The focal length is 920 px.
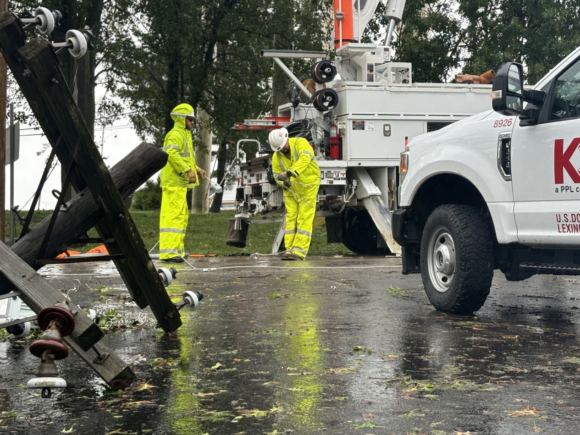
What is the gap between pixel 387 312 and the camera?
7530 mm

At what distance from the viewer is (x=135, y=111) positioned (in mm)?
28863

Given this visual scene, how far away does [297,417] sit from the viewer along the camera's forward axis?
3.94m

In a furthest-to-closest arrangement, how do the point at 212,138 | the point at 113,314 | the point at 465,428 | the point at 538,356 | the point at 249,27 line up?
the point at 212,138 → the point at 249,27 → the point at 113,314 → the point at 538,356 → the point at 465,428

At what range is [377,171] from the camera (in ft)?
49.2

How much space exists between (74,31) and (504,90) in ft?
11.0

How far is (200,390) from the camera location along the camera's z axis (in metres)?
4.50

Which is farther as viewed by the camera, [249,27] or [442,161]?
[249,27]

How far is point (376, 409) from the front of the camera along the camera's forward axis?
4.09 m

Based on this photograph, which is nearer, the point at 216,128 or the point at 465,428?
the point at 465,428

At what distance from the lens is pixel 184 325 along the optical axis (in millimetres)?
6733

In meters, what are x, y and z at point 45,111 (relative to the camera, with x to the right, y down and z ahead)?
(-1.19, -0.52, 4.48)

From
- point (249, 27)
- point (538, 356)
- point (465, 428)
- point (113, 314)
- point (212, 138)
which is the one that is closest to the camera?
point (465, 428)

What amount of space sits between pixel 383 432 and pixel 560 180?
3303 mm

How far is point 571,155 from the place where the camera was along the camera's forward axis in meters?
6.30

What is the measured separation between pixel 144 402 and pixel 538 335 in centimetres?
317

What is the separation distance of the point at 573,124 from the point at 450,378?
235cm

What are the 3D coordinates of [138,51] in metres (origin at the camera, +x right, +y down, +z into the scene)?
(-4.00, -4.37, 24.23)

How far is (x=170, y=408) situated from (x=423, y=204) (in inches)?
180

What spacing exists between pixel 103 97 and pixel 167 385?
24.9 meters

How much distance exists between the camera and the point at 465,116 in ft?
50.1

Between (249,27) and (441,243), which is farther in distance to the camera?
(249,27)

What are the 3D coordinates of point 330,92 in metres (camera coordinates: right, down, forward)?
(0.65, -1.98, 14.62)
